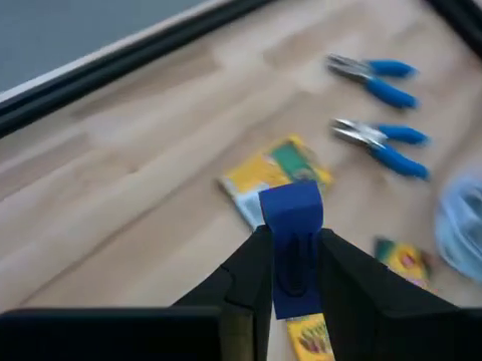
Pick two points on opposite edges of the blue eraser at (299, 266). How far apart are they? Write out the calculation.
Physical size ≈ 4.3 cm
Endpoints: (288, 184), (306, 313)
Size in the image = sqrt((306 - 288)^2 + (313 - 184)^2) = 130 px
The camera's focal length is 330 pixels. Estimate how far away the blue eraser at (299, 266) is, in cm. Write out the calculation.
Depth = focal length * physical size / size in the image = 330 * 4.3 / 130 = 10.9 cm
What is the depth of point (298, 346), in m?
0.304
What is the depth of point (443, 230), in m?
0.398
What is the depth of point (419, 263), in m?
0.369
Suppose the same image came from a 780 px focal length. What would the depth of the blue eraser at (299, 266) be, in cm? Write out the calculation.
Depth = focal length * physical size / size in the image = 780 * 4.3 / 130 = 25.8 cm
